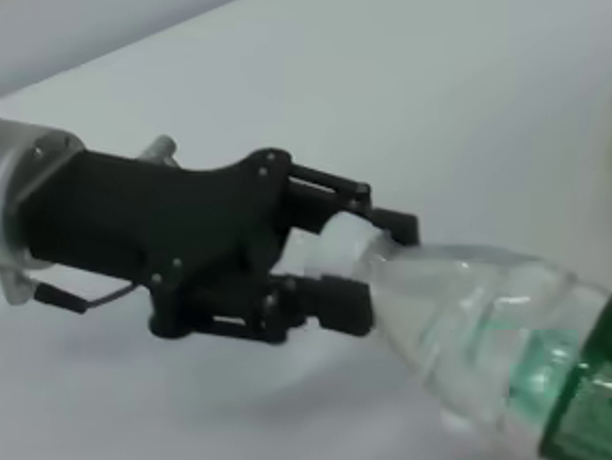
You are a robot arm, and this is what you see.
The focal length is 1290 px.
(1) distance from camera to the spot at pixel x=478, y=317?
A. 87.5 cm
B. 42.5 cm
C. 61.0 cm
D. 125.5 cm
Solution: B
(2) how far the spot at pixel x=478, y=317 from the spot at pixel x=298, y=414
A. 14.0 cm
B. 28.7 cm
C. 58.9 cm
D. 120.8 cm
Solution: A
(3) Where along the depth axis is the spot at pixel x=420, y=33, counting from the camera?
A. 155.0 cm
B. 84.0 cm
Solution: B
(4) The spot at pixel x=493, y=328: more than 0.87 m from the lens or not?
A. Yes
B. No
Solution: B
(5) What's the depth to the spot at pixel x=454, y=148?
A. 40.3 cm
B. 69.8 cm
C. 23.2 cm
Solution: B
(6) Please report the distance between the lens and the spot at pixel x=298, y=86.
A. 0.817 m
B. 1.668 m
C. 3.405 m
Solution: A
